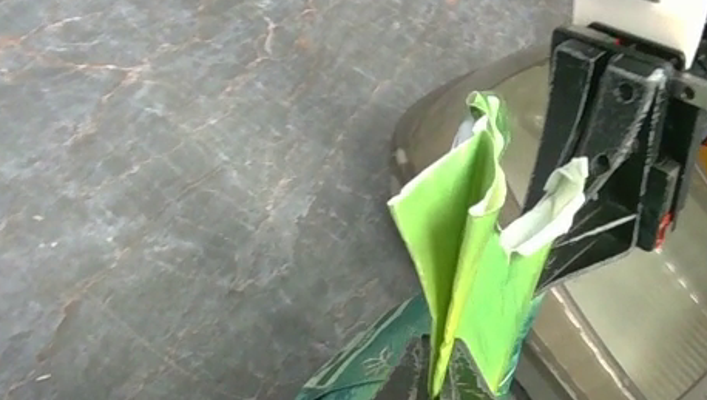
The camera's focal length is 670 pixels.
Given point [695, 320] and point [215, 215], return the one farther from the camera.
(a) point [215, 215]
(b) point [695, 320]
b
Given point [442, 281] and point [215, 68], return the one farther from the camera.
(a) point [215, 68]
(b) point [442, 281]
a
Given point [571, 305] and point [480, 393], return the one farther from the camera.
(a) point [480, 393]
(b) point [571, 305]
b
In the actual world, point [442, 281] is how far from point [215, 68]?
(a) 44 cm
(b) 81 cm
a
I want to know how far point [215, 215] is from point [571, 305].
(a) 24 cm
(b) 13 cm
a
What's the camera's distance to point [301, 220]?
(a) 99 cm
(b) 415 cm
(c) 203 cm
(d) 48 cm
d
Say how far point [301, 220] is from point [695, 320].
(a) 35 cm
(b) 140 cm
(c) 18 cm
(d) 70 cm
a
